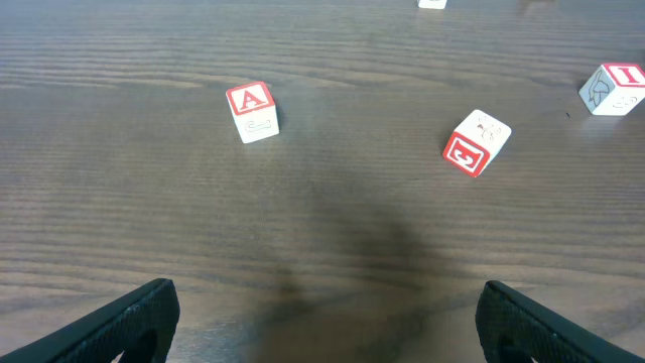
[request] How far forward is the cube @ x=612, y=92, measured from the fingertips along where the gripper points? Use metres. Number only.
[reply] 0.193
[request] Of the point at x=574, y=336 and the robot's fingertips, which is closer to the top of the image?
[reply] the robot's fingertips
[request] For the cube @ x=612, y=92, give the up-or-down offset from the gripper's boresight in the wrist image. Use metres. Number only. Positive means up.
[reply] 0.023
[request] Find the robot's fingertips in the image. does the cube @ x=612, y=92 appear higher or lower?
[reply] higher
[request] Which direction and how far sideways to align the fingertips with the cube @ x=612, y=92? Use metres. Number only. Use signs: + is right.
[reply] 0.229
